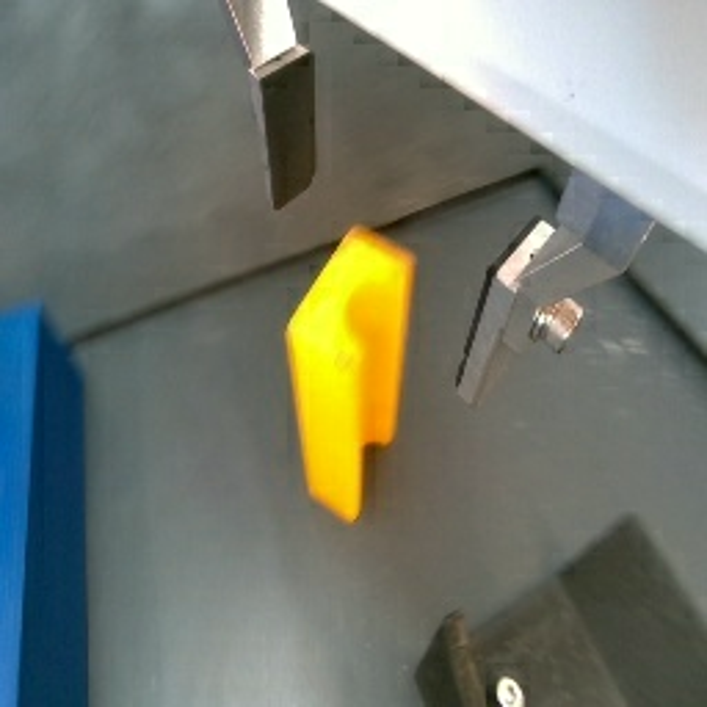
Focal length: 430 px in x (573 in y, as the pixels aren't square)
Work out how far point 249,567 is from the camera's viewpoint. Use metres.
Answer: 0.214 metres
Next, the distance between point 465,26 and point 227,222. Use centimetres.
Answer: 24.1 centimetres
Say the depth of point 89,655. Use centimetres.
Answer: 19.6 centimetres
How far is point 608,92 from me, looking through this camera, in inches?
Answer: 2.4 inches
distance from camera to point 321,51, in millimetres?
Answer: 294 millimetres
